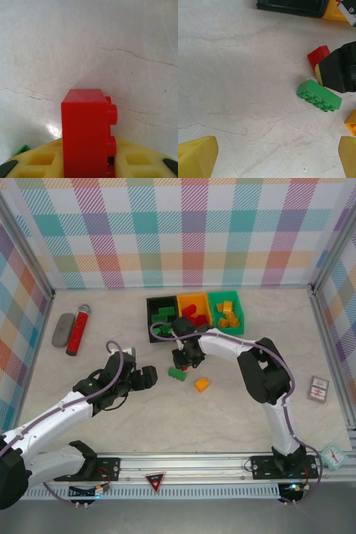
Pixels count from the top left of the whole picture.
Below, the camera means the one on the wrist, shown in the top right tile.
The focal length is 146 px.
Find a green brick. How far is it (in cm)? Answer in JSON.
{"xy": [319, 95], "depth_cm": 21.5}
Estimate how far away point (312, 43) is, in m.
0.274
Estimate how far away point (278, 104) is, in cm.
22.3
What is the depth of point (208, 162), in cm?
8.2
